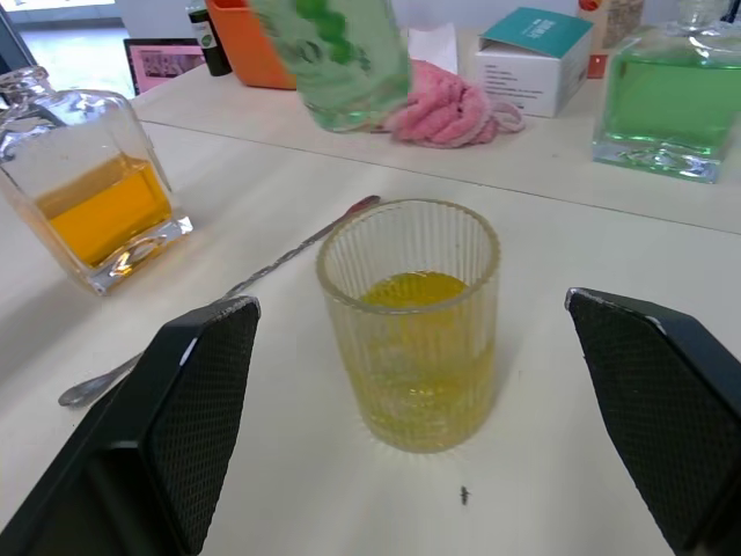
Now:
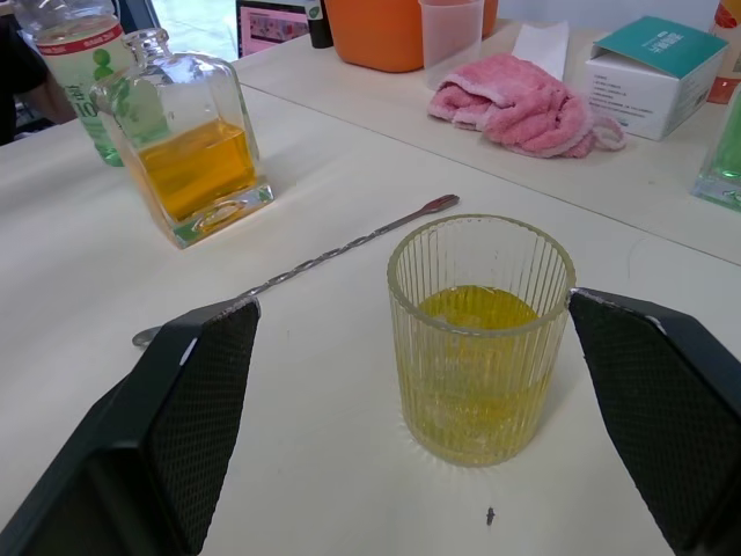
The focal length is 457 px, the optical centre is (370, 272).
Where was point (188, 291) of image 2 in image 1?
[115, 338]
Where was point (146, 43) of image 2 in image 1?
[23, 82]
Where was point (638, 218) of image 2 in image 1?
[548, 188]
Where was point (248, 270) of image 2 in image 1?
[178, 304]
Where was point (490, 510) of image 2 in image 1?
[463, 489]
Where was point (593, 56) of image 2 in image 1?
[481, 48]
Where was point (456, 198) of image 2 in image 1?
[377, 198]
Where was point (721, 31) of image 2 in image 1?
[586, 14]
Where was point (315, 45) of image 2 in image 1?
[213, 73]
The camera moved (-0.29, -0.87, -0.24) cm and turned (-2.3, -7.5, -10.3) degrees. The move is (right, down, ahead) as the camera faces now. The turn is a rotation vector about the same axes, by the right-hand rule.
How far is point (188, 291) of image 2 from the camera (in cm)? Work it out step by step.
Match in image 1: (115, 338)
Lens distortion: small
Without the rotation = (115, 338) rotated by (2.3, 7.5, 10.3) degrees = (183, 278)
Disparity in y = 278 - 291 = -13 px
Pixels from centre = 278 - 272 = 6 px
Depth = (focal length * move down - pixels from centre * move ahead) / disparity = (457 * (-0.87) - 6 * (-0.24)) / (-13) = (-397.59 - (-1.44)) / (-13) = -396.15 / (-13) = 30.5 cm
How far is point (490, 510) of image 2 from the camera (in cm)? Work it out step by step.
Match in image 1: (463, 489)
Lens distortion: small
Without the rotation = (463, 489) rotated by (2.3, 7.5, 10.3) degrees = (485, 492)
Disparity in y = 492 - 510 = -18 px
Pixels from centre = 492 - 272 = 220 px
Depth = (focal length * move down - pixels from centre * move ahead) / disparity = (457 * (-0.87) - 220 * (-0.24)) / (-18) = (-397.59 - (-52.8)) / (-18) = -344.79 / (-18) = 19.2 cm
